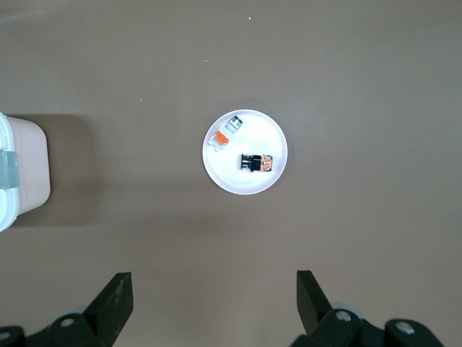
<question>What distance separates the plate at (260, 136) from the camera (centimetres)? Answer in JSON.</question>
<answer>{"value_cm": 61.6}</answer>
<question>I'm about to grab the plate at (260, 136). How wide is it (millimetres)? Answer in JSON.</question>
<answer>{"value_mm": 184}</answer>
